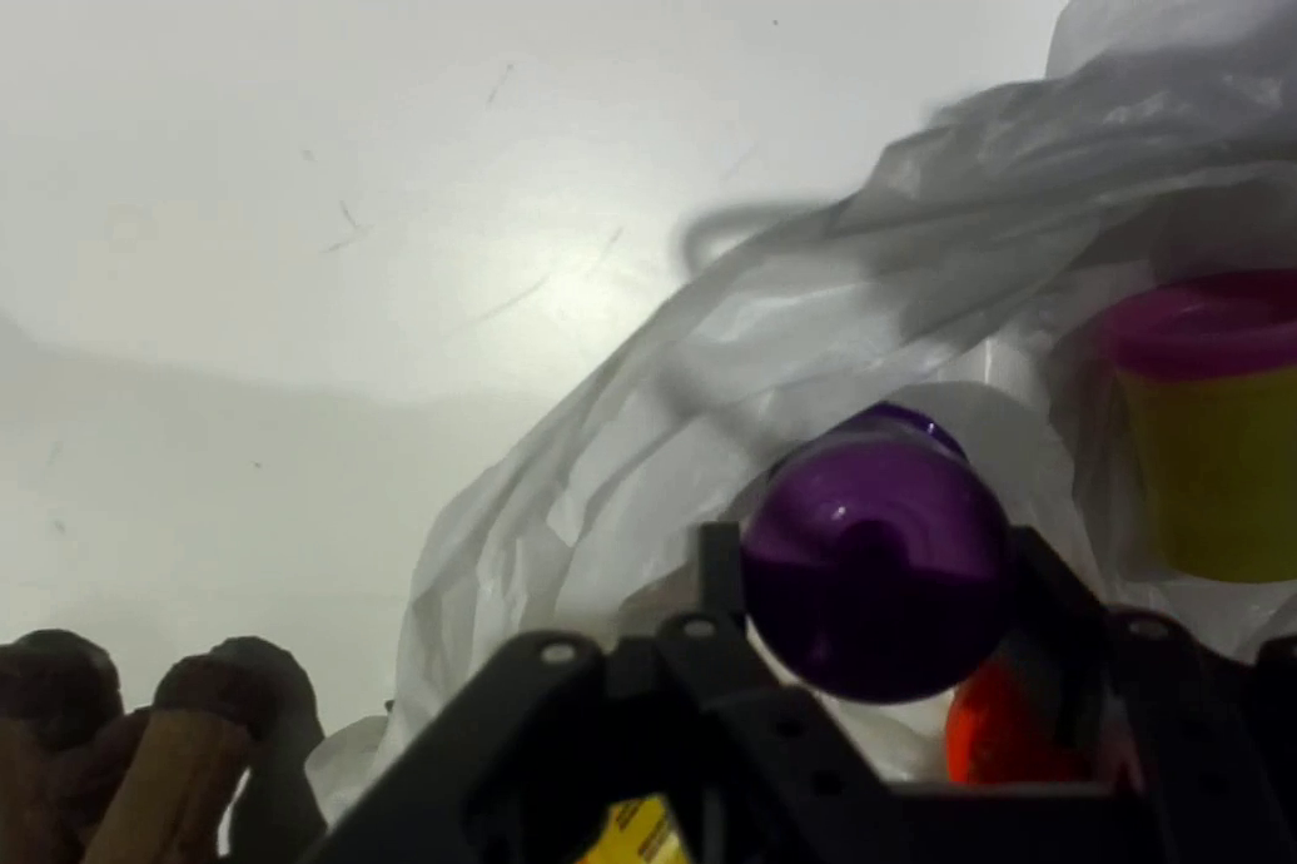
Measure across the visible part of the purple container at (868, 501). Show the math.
Real span ≈ 4.8 cm
Edges: (796, 451), (959, 682)
Span in pixels = √((959 − 796)² + (682 − 451)²) = 283 px
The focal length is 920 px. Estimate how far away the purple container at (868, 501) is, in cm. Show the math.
Distance from the camera = focal length × real span / span in pixels = 920 × 4.8 / 283 = 15.6 cm
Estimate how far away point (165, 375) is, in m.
0.251
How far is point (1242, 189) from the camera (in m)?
0.191
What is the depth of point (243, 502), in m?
0.256
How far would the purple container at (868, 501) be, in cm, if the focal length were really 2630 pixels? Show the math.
Distance from the camera = focal length × real span / span in pixels = 2630 × 4.8 / 283 = 44.6 cm
